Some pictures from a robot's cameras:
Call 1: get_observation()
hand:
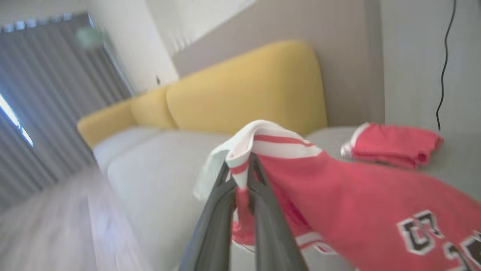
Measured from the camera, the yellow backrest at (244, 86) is 0.8 m away.
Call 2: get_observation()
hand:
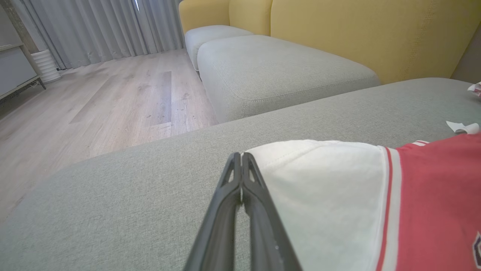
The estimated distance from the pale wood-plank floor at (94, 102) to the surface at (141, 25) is 2.0 m.
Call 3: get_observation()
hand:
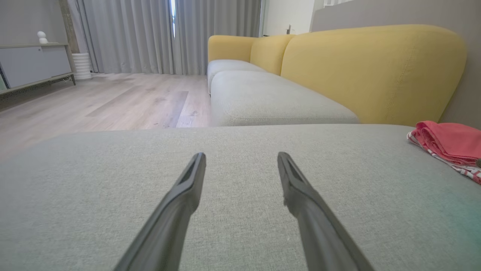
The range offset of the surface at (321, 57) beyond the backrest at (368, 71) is 0.3 m.
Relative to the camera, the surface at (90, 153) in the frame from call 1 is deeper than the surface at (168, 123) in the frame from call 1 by 1.2 m.
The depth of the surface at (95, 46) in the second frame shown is 2.8 m.
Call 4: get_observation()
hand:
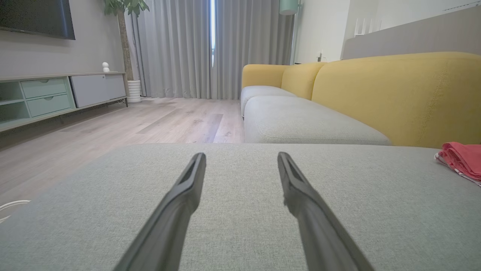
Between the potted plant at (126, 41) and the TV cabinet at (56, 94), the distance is 1.7 m.
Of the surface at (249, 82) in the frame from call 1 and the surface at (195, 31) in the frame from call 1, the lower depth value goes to the surface at (249, 82) in the frame from call 1.
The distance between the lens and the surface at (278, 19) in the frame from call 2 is 1.3 m.
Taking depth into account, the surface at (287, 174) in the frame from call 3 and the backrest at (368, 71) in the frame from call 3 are 0.9 m apart.
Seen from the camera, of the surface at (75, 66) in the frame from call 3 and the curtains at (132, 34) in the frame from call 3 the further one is the curtains at (132, 34) in the frame from call 3.
